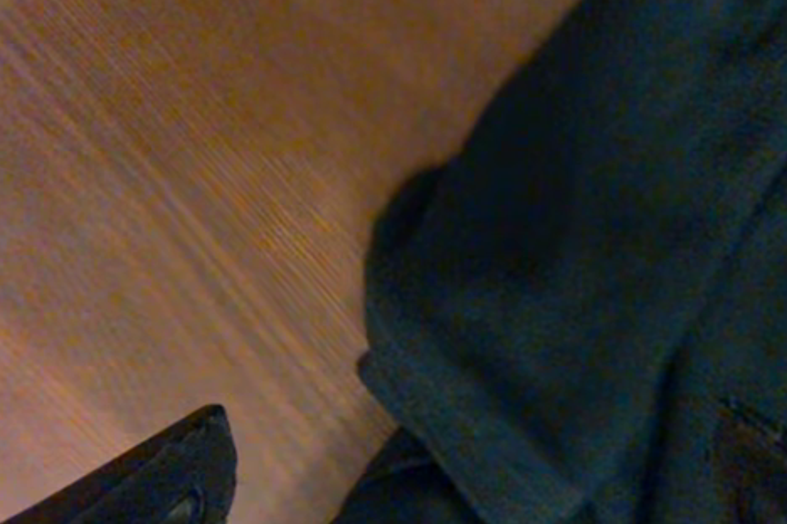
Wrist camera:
**How far is it from the fingertips to the black garment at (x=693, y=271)? Roughly is fine.**
4 inches

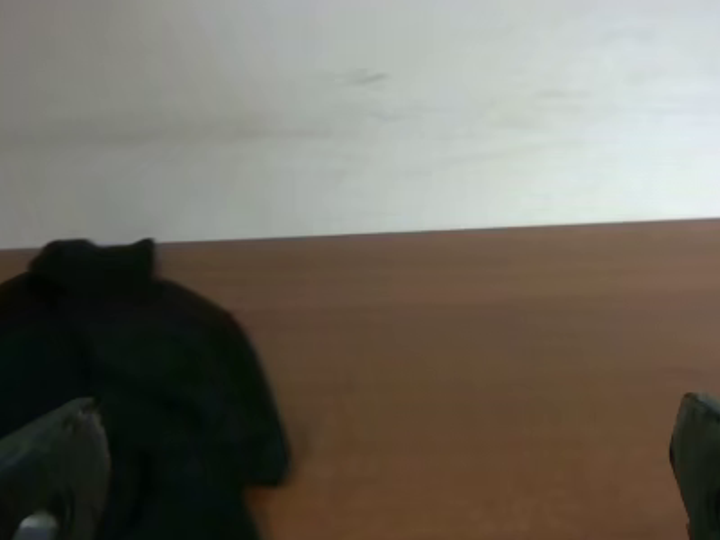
**How far is it from the fingertips to the black garment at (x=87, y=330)? Roughly is fine.**
17 inches

